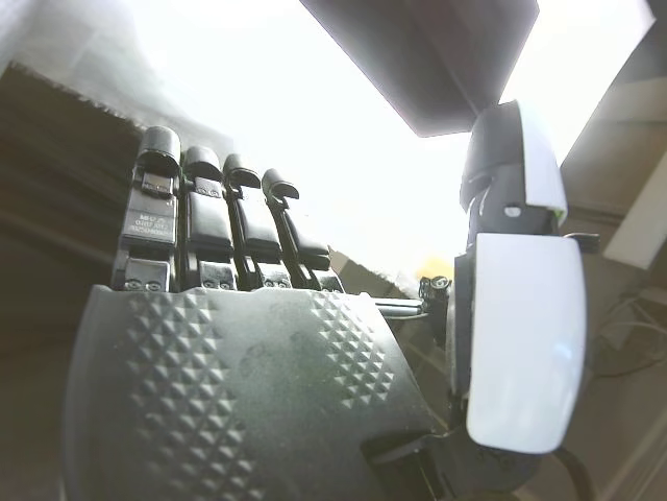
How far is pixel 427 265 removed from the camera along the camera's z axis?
1.418 feet

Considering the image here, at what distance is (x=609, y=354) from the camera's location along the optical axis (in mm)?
1567

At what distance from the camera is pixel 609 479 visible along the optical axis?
4.765 feet
